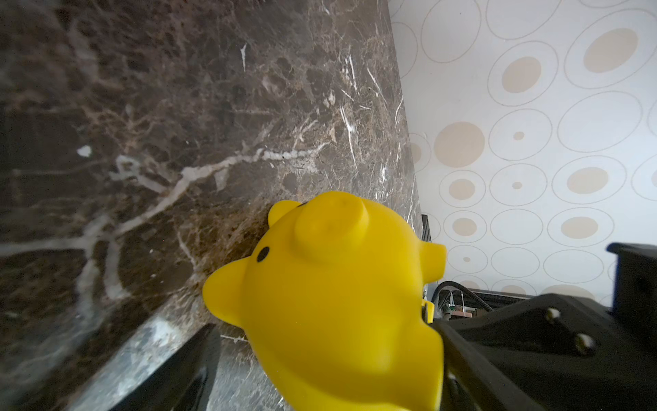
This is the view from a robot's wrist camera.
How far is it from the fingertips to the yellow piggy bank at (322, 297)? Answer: roughly 0.9 inches
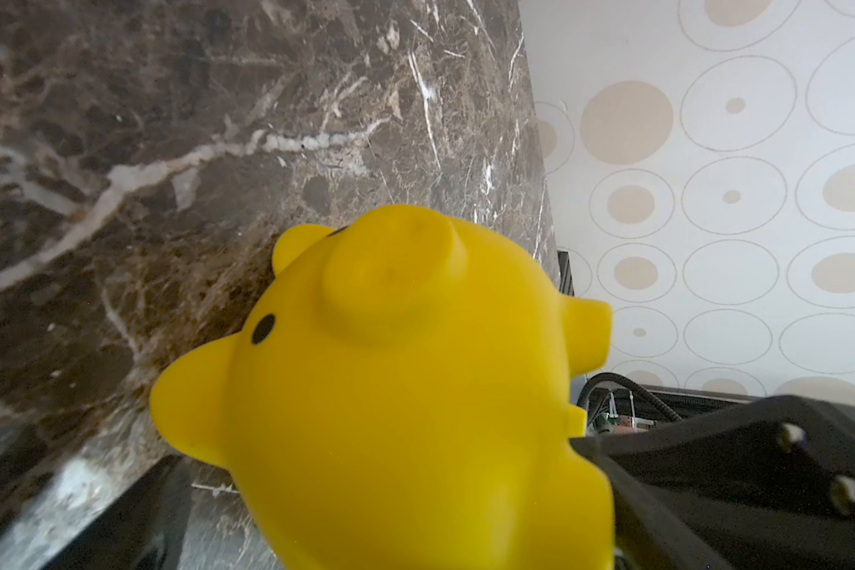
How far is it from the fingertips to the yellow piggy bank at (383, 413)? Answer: roughly 1.0 inches
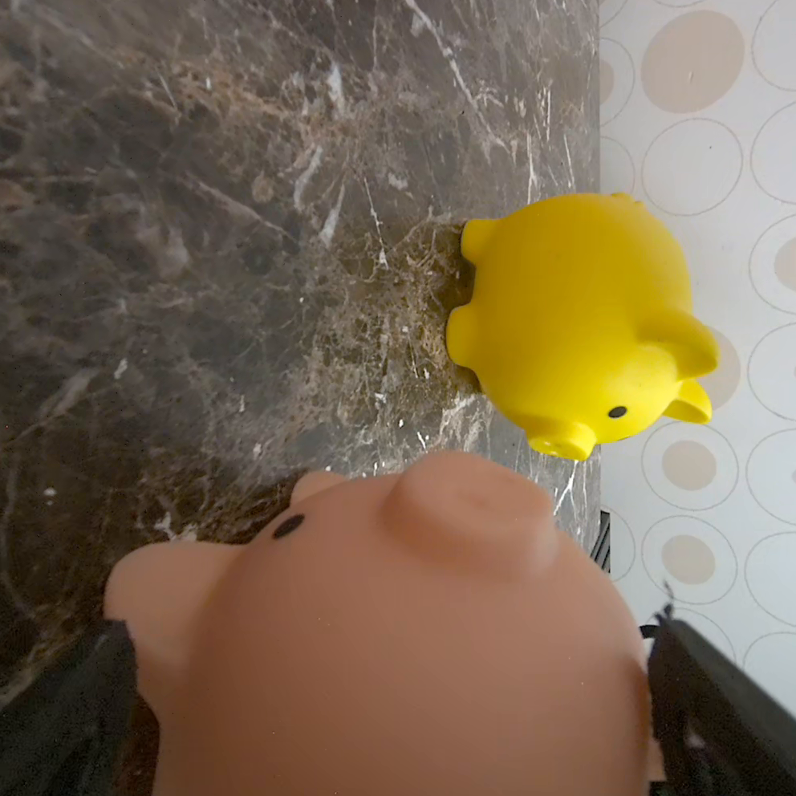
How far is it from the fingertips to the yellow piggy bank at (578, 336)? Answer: roughly 6.2 inches
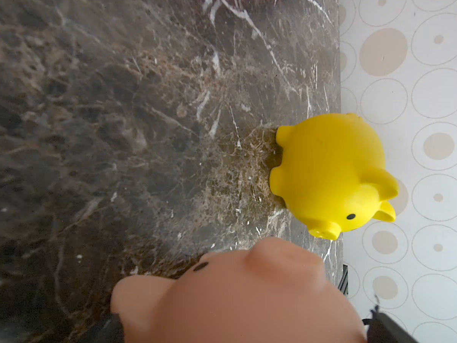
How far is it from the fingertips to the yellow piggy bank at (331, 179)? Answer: roughly 6.1 inches
